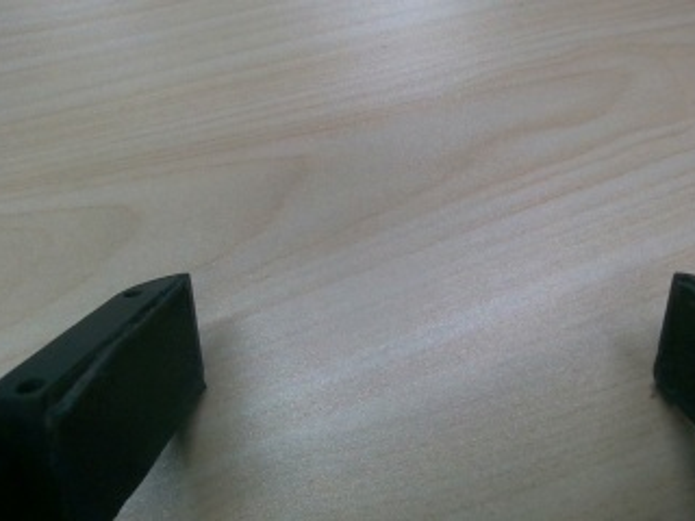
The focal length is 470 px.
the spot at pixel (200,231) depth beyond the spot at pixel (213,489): 26 millimetres
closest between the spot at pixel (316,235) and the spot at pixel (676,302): the spot at pixel (676,302)
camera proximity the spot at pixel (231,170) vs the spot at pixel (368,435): the spot at pixel (368,435)
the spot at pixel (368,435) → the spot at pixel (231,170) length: 73 millimetres
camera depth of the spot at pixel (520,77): 132 millimetres
